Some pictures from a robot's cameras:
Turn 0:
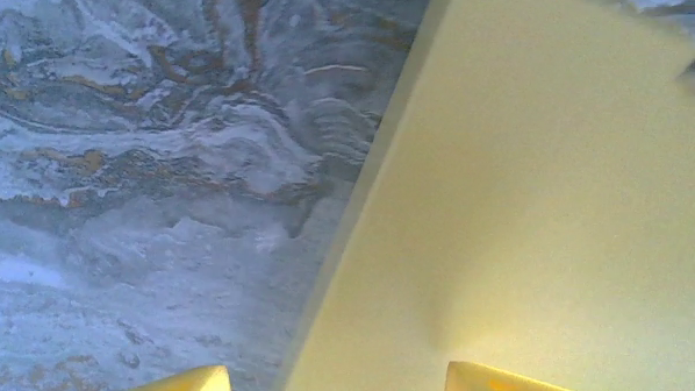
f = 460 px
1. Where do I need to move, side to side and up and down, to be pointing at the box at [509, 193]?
Right by 4.3 centimeters / up by 2.8 centimeters
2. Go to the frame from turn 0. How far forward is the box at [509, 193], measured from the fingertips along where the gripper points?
Approx. 3.7 centimeters
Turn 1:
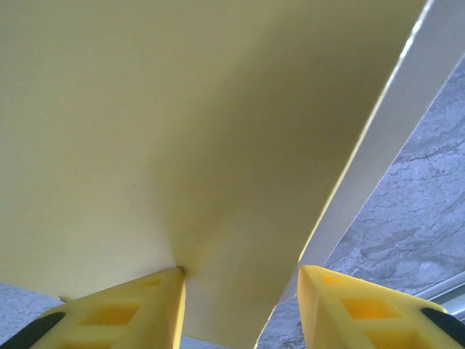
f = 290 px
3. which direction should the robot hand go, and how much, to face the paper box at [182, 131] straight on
Left by 1.4 centimeters / up by 5.1 centimeters
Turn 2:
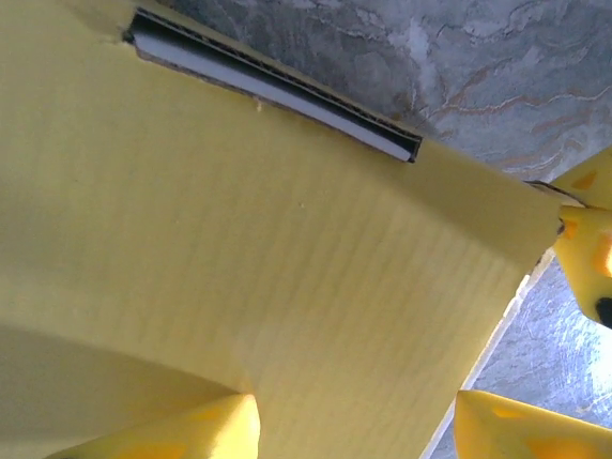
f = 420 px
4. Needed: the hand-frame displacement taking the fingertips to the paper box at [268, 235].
Left by 1.6 centimeters / up by 4.3 centimeters / forward by 0.1 centimeters
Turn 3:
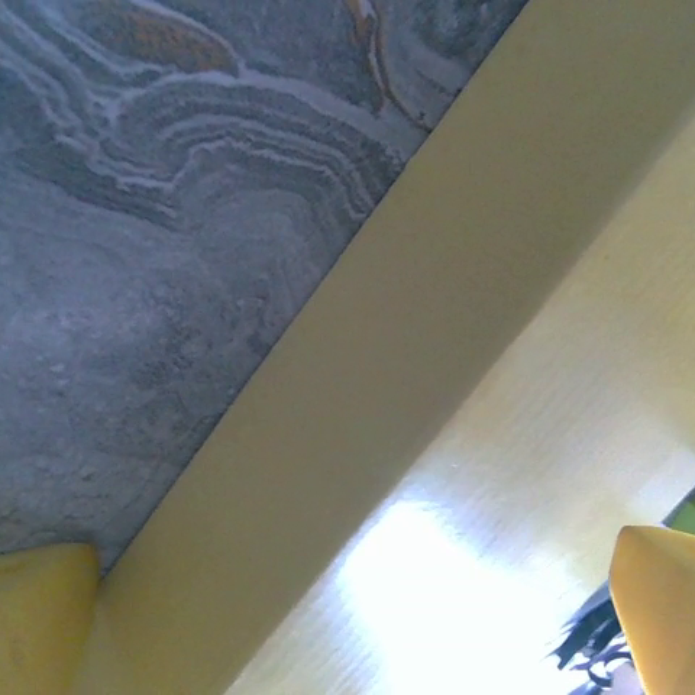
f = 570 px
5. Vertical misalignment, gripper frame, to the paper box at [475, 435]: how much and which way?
Up by 3.1 centimeters
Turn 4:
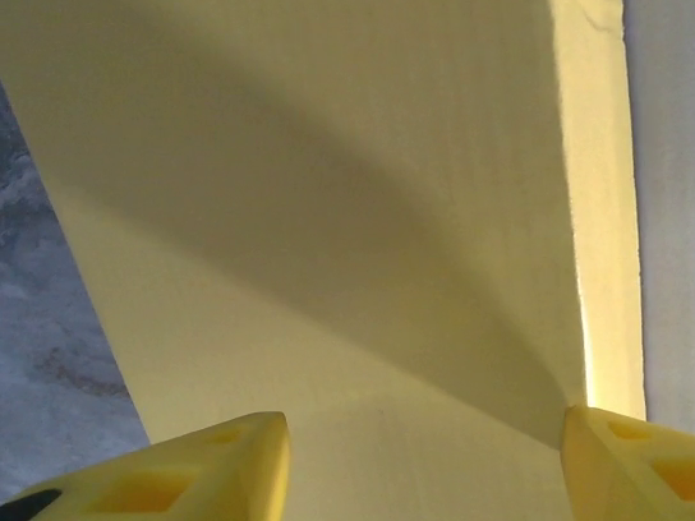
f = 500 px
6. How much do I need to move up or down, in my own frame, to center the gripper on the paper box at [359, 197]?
Up by 4.1 centimeters
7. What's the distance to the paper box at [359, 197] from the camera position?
Approx. 8.9 centimeters
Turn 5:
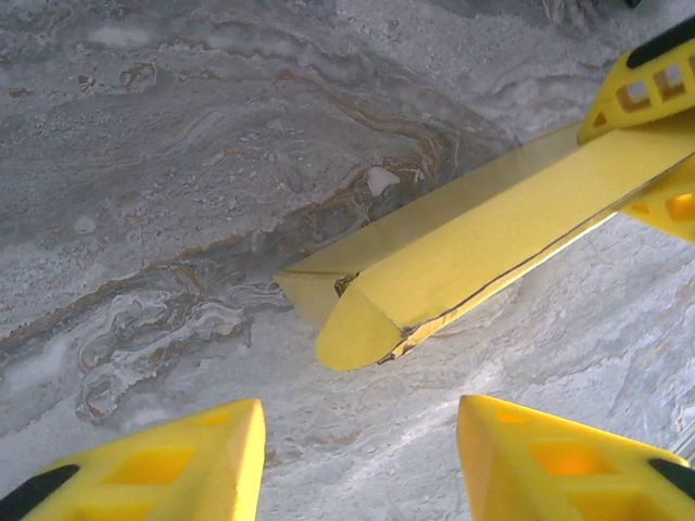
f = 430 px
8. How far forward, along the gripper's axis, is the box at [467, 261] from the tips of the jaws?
Approx. 4.3 centimeters
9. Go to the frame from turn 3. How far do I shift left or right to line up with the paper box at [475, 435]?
Right by 1.6 centimeters
